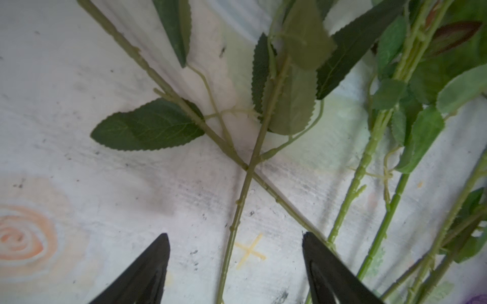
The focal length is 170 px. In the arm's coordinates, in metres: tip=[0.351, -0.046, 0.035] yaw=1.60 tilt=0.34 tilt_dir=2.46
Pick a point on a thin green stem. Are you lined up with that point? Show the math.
Thin green stem: at (286, 64)
Going straight down, the gripper lands at: (229, 213)
Error right in the image ≈ 0.032 m
Error up in the image ≈ 0.092 m
Image right, in the arm's axes = (cos(yaw), sin(yaw)) = (cos(1.60), sin(1.60)) = (-0.029, 1.000)
Image up, in the arm's axes = (-sin(yaw), cos(yaw)) = (-1.000, -0.029)
Move = error right * image right + error up * image up = 0.032 * (-0.029, 1.000) + 0.092 * (-1.000, -0.029) = (-0.093, 0.029) m
New position = tip + move = (0.351, -0.046) + (-0.093, 0.029) = (0.258, -0.017) m
Distance to move = sqrt((-0.093)^2 + 0.029^2) = 0.097 m
Lined up (within 0.02 m)? 0.097 >= 0.02, so no
